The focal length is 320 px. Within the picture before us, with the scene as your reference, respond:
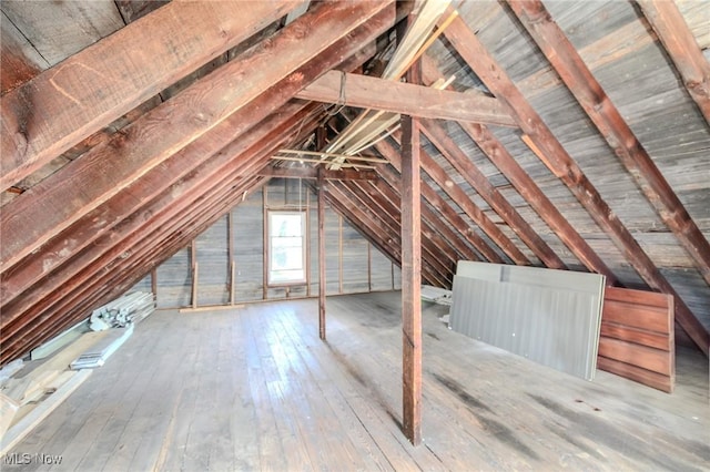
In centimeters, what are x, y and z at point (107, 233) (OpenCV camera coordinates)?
(-139, -2, 176)

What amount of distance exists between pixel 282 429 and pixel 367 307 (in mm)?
3870

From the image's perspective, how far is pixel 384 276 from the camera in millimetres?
7762

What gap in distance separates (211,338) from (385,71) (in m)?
4.09

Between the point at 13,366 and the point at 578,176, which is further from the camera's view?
the point at 13,366

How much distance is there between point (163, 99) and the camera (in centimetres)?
116

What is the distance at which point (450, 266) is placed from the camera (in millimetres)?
5586

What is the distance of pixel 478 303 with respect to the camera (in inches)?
172

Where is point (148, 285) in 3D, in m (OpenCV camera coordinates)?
(-3.92, 0.94, 5.97)

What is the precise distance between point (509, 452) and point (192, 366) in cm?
312

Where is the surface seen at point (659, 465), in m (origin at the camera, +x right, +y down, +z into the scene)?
(1.82, 1.38, 1.88)

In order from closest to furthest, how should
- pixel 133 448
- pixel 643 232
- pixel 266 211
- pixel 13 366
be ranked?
pixel 133 448, pixel 643 232, pixel 13 366, pixel 266 211

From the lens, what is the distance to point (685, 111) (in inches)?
67.3

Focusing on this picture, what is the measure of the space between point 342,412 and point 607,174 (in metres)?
2.69

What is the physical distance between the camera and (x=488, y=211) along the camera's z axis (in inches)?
140

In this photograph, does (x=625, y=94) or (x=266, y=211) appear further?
(x=266, y=211)

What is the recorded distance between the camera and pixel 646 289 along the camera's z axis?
127 inches

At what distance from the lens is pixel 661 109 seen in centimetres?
175

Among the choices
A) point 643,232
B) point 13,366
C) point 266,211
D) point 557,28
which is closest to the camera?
point 557,28

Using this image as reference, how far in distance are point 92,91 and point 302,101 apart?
1.58m

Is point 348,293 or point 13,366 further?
point 348,293

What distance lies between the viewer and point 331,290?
723 cm

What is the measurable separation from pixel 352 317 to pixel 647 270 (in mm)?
3863
